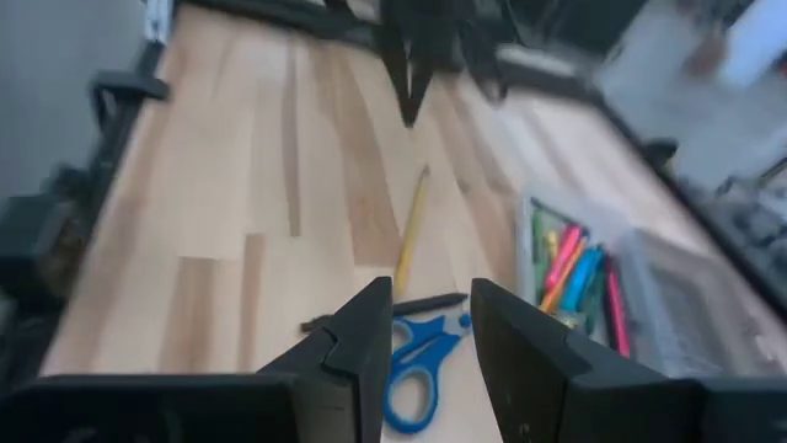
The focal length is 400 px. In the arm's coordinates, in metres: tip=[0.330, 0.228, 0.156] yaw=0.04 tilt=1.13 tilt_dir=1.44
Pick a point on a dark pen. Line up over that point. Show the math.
Dark pen: pixel (431, 303)
Spot straight below the gripper: below the picture
Error right in the picture ≈ 0.082 m
Error up in the picture ≈ 0.112 m
Picture right, in the arm's axes = (cos(yaw), sin(yaw)) = (cos(0.04), sin(0.04)) = (0.999, 0.040)
Picture up, in the arm's axes = (-sin(yaw), cos(yaw)) = (-0.040, 0.999)
Move = error right × picture right + error up × picture up = 0.082 × (0.999, 0.040) + 0.112 × (-0.040, 0.999) = (0.077, 0.115) m
Target = tip + move = (0.330, 0.228) + (0.077, 0.115) = (0.407, 0.343) m
Length of the move = √(0.077² + 0.115²) = 0.138 m
Lined up before the move (within 0.02 m)? 0.138 ≥ 0.02, so no
